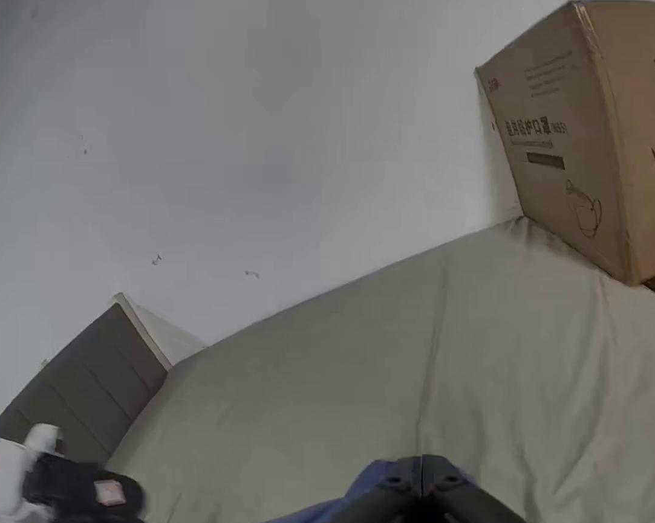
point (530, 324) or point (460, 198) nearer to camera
Should be point (530, 324).
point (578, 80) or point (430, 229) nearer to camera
Should be point (578, 80).
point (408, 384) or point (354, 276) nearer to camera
Should be point (408, 384).
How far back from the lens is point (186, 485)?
Around 0.561 m.
